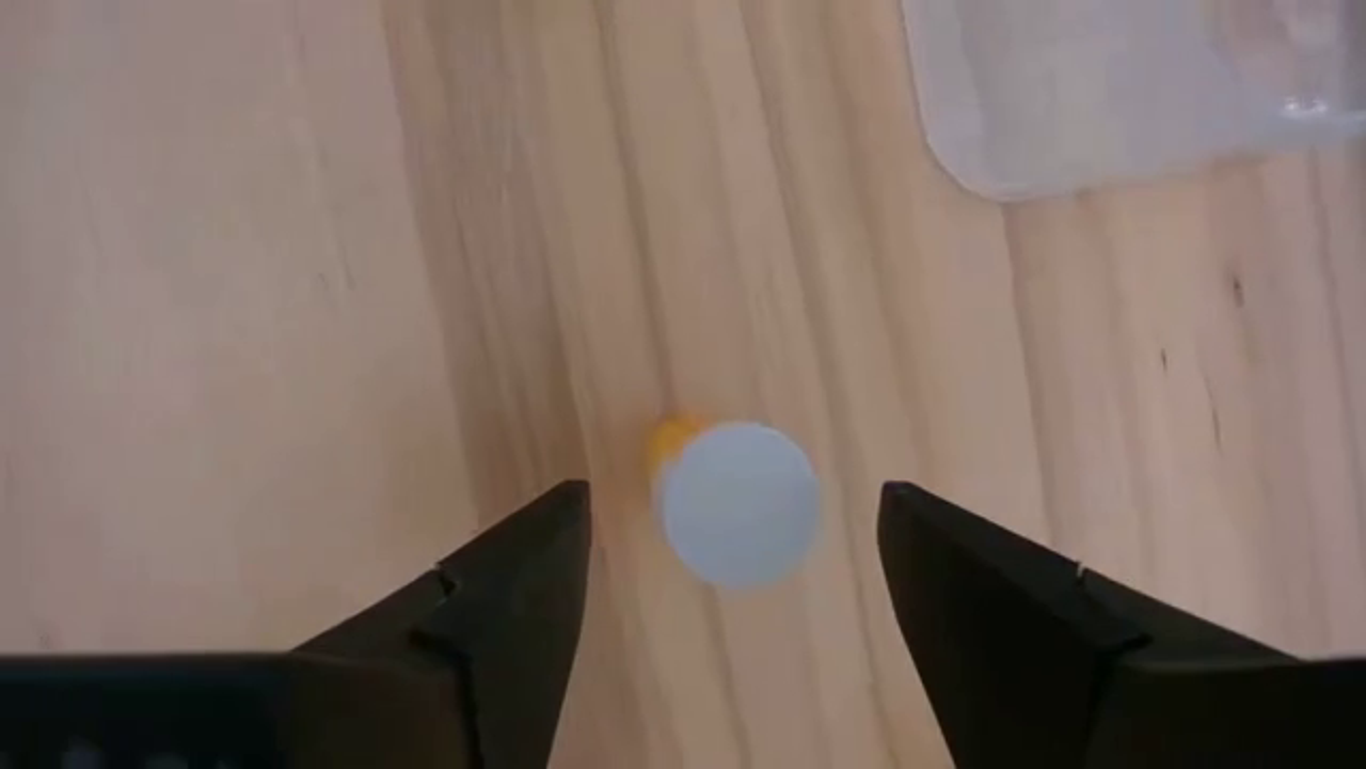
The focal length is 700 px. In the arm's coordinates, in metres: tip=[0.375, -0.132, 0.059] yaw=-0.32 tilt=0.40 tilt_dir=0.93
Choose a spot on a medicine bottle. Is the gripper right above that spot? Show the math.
Medicine bottle: pixel (737, 503)
Going straight down, the gripper lands at: (744, 505)
Gap right in the picture: about 0.000 m
Gap up in the picture: about 0.001 m
Picture right, in the arm's axes = (cos(yaw), sin(yaw)) = (cos(-0.32), sin(-0.32)) = (0.949, -0.315)
Picture up, in the arm's axes = (-sin(yaw), cos(yaw)) = (0.315, 0.949)
Move = gap right * picture right + gap up * picture up = 0.000 * (0.949, -0.315) + 0.001 * (0.315, 0.949) = (0.000, 0.001) m
Target = tip + move = (0.375, -0.132) + (0.000, 0.001) = (0.375, -0.131) m
Distance to move = sqrt(0.000^2 + 0.001^2) = 0.001 m
Lined up (within 0.02 m)? 0.001 < 0.02, so yes
